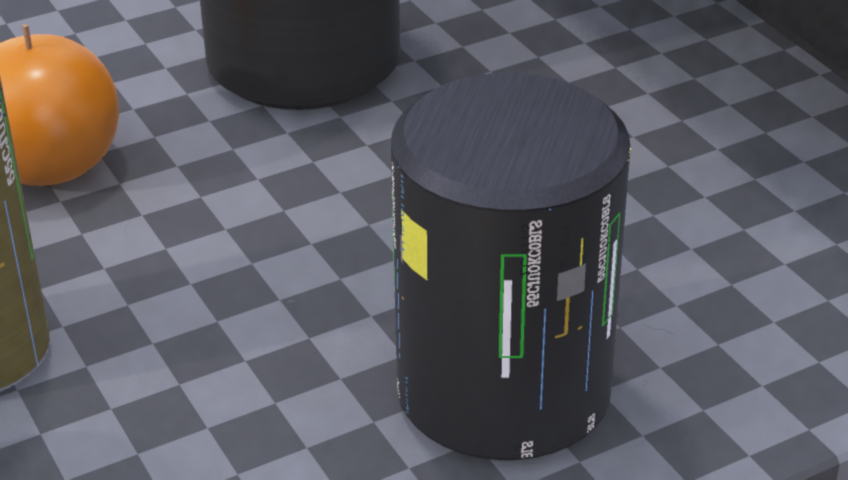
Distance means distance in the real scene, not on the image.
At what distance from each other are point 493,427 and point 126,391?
0.440 feet

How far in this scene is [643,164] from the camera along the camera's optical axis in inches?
27.06

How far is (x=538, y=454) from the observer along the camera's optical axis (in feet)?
1.787

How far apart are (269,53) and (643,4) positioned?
19.8 cm

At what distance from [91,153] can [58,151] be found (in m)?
0.016

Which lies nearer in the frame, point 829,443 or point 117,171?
point 829,443

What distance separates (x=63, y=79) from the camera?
0.646 m

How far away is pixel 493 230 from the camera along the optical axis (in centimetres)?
48.8

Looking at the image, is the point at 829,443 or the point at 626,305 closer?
the point at 829,443

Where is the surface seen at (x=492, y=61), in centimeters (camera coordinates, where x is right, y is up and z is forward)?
(3.1, 8.1, 75.4)

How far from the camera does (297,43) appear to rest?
2.285 ft

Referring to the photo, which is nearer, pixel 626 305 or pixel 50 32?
pixel 626 305

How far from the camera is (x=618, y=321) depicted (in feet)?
1.990

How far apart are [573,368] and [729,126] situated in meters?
0.219

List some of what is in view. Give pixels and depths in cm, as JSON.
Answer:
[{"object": "can", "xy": [507, 262], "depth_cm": 49.5}]

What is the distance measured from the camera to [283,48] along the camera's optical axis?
69.8 cm

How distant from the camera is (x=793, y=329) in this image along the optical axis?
23.70 inches

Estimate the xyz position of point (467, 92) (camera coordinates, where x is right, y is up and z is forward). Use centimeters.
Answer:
(1.4, 4.7, 52.7)
